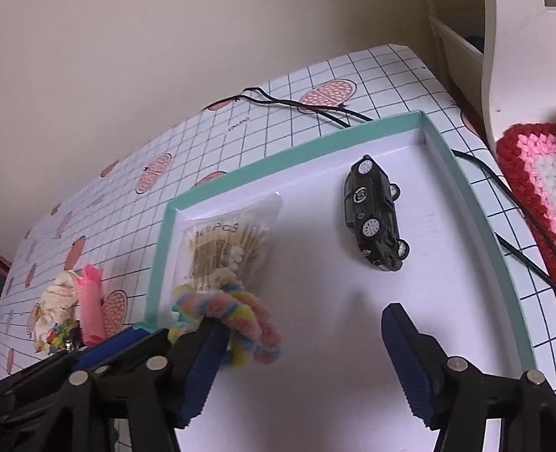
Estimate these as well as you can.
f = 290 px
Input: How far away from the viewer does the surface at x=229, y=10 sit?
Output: Around 33.4 centimeters.
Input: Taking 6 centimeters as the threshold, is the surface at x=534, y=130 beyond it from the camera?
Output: Yes.
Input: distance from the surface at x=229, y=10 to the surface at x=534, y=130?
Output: Around 40.9 centimeters.
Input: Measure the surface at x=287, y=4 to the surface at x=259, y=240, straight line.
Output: Around 35.5 centimeters.
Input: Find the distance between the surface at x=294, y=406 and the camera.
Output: Around 13.4 centimeters.
